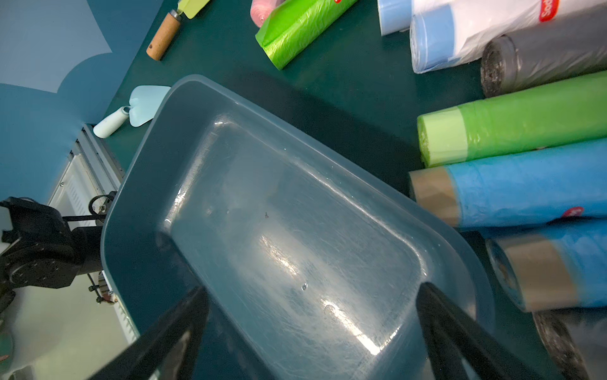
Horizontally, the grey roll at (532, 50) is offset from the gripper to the right.
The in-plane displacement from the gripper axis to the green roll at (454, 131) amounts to 11.0 cm to the right and 4.7 cm up.
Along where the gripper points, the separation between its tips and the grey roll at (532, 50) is 11.1 cm.
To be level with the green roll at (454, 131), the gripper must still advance 10.1 cm.
